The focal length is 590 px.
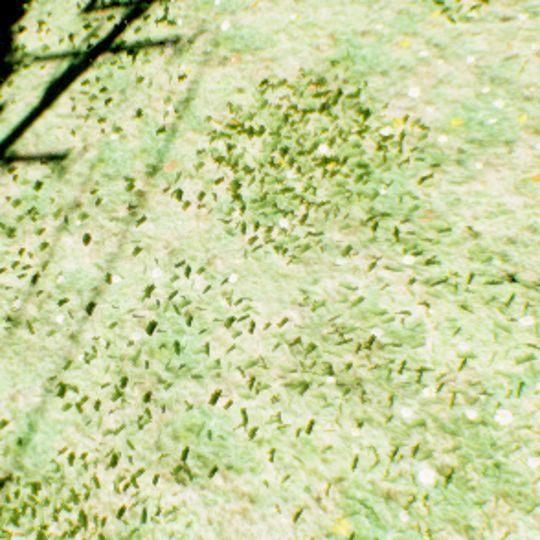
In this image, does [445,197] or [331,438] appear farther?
[445,197]

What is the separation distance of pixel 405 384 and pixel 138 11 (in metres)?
5.24

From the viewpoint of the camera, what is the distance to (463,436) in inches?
146

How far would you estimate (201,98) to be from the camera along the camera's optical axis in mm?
5775

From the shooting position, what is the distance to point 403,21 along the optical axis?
558cm

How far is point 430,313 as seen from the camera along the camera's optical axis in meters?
4.15

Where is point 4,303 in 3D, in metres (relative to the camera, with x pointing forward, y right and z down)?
(5.10, -2.47, 0.31)

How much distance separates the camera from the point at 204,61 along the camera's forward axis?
6.03m

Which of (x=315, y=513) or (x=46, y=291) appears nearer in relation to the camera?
(x=315, y=513)

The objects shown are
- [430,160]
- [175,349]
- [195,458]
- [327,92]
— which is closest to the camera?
[195,458]

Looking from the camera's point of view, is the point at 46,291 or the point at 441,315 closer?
the point at 441,315

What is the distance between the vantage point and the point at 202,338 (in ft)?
14.6

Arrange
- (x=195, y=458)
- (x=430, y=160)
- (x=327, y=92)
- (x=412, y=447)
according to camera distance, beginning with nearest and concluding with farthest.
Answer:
(x=412, y=447)
(x=195, y=458)
(x=430, y=160)
(x=327, y=92)

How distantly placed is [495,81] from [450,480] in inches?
121

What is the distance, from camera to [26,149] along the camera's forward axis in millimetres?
6105

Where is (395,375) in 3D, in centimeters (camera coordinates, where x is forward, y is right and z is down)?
(399, 78, 69)

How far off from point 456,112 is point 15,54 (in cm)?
530

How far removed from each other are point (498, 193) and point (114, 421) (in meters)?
3.20

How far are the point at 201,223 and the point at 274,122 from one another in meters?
1.10

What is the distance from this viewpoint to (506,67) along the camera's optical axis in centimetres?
503

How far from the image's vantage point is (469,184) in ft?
15.0

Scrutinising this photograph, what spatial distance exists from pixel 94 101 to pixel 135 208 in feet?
5.53

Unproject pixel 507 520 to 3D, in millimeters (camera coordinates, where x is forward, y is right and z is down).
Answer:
(3450, 1269, 1385)
